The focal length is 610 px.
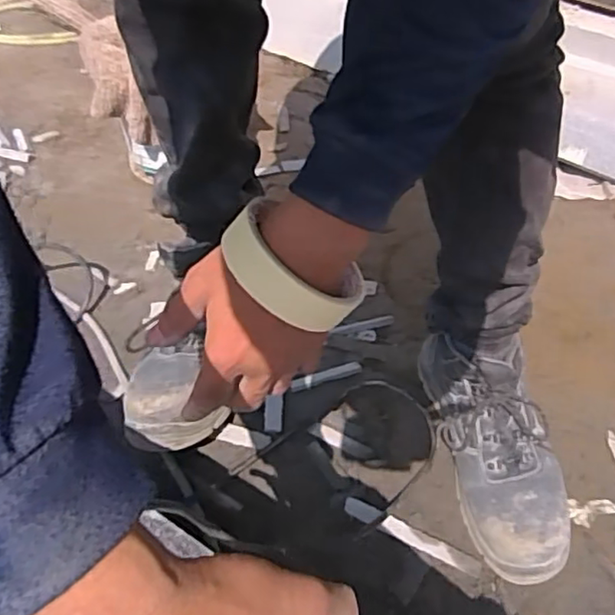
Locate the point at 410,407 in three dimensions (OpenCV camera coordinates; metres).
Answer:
(0.132, 0.120, 0.715)

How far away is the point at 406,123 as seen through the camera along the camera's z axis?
31.8 cm

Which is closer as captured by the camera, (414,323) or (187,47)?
(187,47)

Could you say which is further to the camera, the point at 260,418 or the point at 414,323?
the point at 414,323

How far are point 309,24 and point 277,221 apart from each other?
1.07m

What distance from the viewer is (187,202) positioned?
676 millimetres

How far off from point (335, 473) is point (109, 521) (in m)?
0.49

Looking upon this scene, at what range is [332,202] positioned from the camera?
0.34 metres

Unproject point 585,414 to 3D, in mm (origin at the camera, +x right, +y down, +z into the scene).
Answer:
(347, 133, 687)

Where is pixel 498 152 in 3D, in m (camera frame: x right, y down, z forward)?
(0.154, -0.121, 0.452)

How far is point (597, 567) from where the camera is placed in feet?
1.89

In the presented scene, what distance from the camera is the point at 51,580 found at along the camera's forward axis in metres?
0.20

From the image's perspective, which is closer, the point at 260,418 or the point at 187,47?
the point at 187,47

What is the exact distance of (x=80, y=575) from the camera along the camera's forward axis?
197mm

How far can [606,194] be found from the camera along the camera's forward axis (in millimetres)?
958

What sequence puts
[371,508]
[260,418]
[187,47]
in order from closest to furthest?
[187,47], [371,508], [260,418]

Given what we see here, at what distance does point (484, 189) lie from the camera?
0.47m

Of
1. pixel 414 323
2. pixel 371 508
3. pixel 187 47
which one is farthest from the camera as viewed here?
pixel 414 323

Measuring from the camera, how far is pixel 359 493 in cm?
65.2

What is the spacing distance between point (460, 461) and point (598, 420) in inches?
8.16

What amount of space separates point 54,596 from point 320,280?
0.21m

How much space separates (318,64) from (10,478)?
4.062 ft

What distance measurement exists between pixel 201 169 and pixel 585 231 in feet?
1.97
